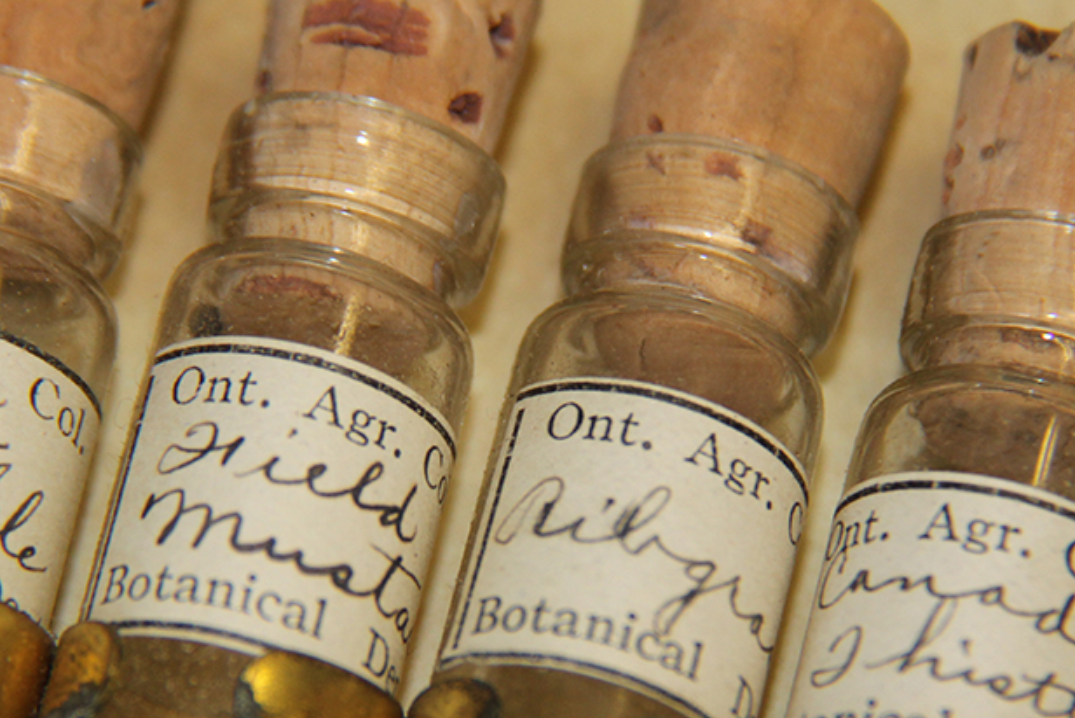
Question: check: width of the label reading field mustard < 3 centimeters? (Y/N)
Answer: Y

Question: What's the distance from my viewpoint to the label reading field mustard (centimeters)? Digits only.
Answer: 10

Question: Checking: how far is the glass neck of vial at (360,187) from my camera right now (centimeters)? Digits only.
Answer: 11

